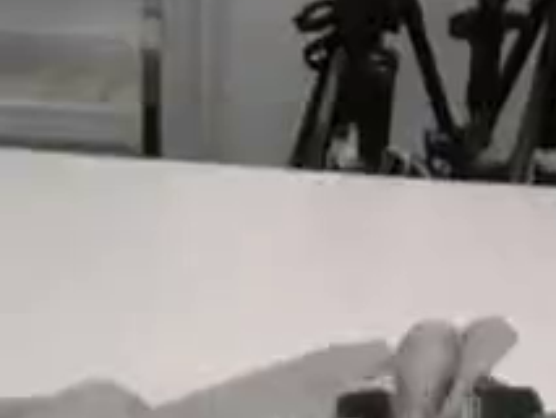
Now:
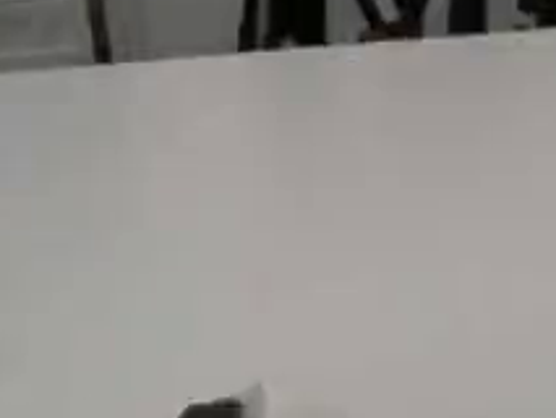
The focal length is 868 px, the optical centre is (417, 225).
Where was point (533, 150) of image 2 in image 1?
[535, 388]
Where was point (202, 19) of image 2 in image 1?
[277, 83]
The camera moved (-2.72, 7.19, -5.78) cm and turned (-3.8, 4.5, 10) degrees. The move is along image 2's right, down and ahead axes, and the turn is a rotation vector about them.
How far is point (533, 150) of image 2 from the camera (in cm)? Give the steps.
Same point in image 1: (535, 388)
Lens distortion: small
Corrected for the turn = (535, 388) rotated by (3.8, -4.5, -10) degrees = (487, 312)
Disparity in y = 312 - 150 = 162 px
Pixels from centre = 312 - 225 = 87 px
Depth = (focal length × move down - pixels from centre × move ahead) / disparity = (868 × 7.19 - 87 × (-5.78)) / 162 = (6240.92 - (-502.86)) / 162 = 6743.78 / 162 = 41.6 cm
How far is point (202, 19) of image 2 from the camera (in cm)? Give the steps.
Same point in image 1: (277, 83)
Lens distortion: small
Corrected for the turn = (277, 83) rotated by (3.8, -4.5, -10) degrees = (176, 54)
Disparity in y = 54 - 19 = 35 px
Pixels from centre = 54 - 225 = -171 px
Depth = (focal length × move down - pixels from centre × move ahead) / disparity = (868 × 7.19 - (-171) × (-5.78)) / 35 = (6240.92 - 988.38) / 35 = 5252.54 / 35 = 150.1 cm
